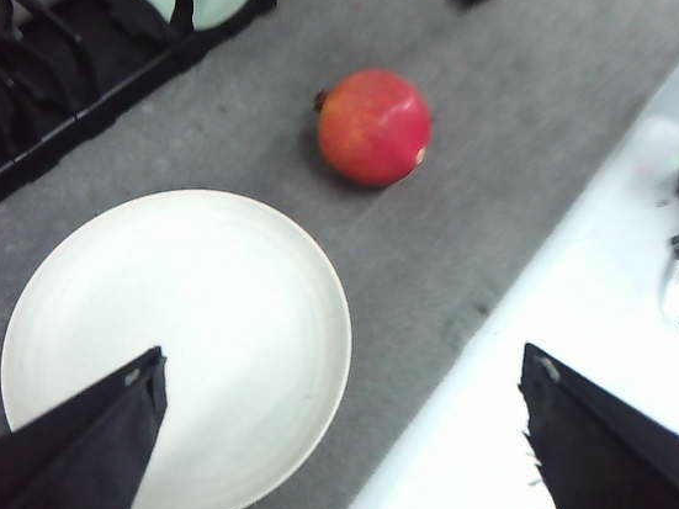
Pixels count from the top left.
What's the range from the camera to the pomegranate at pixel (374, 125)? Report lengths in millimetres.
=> Approximately 369mm
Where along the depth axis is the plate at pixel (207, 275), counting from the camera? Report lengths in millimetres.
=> Approximately 377mm
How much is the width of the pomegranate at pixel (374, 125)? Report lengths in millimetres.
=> Approximately 79mm
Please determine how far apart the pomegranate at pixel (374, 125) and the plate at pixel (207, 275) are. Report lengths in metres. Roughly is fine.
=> Approximately 0.15m
